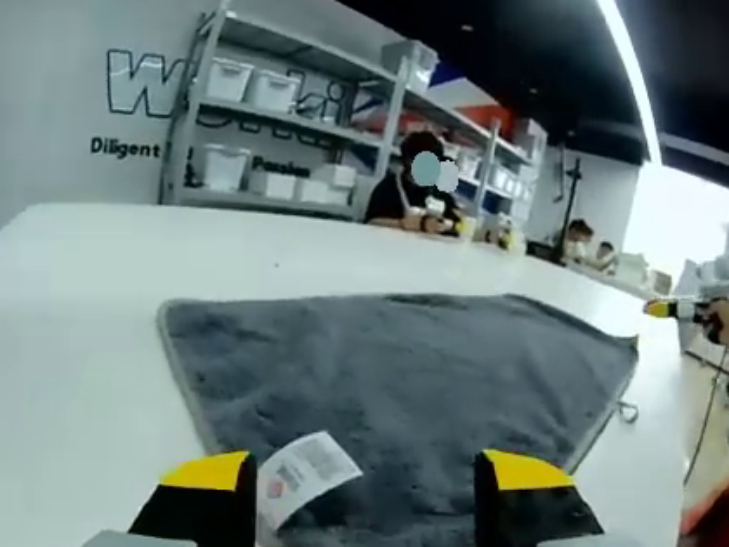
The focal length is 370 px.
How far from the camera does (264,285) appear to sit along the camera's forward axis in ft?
1.524

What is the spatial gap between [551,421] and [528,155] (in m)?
5.479

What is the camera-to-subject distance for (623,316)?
897mm

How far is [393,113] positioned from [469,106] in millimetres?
2309

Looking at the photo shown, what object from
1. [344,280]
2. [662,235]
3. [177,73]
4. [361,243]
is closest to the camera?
[344,280]

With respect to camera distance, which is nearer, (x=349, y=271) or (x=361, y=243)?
(x=349, y=271)

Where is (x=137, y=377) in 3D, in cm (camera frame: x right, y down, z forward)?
(-15.7, 7.0, 21.3)

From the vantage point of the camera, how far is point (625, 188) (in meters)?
5.185

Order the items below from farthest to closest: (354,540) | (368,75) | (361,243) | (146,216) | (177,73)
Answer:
1. (368,75)
2. (177,73)
3. (361,243)
4. (146,216)
5. (354,540)

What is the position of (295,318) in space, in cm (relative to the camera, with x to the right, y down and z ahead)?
(-7.1, 4.6, 37.2)

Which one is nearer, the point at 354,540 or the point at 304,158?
the point at 354,540

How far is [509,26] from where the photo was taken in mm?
2822

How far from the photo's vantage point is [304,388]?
0.254 meters

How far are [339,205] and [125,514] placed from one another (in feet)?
8.619

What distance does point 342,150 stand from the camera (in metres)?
3.295

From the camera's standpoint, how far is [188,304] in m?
0.338

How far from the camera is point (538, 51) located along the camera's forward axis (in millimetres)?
3116

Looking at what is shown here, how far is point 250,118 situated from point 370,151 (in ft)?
4.187

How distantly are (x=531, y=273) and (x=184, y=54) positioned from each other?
2.651 m

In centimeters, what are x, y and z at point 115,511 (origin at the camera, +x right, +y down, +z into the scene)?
(-11.3, 10.5, 11.1)

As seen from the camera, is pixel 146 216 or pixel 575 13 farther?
pixel 575 13

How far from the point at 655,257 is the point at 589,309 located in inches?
226.57

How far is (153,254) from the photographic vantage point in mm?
492
